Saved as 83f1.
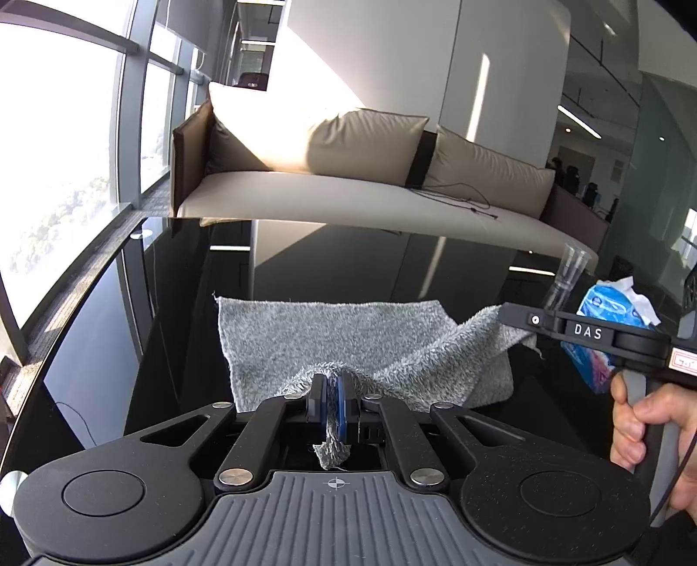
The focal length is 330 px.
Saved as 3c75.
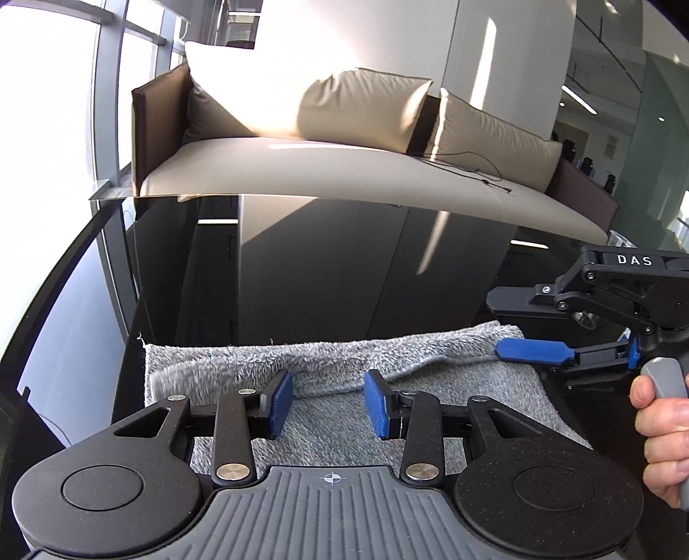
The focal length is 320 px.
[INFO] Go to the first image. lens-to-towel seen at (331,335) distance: 12.7 in
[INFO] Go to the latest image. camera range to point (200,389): 5.9 in
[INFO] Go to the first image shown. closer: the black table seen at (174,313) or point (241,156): the black table seen at (174,313)
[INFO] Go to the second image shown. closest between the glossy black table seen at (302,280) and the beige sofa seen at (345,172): the glossy black table
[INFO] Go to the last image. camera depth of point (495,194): 36.7 in
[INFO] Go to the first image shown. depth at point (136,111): 62.0 in
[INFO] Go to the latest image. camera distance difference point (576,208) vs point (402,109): 12.3 in
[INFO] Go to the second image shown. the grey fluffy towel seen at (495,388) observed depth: 7.5 in
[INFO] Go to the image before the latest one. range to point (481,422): 3.4 in
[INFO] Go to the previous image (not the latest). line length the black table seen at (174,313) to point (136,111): 83.2 in
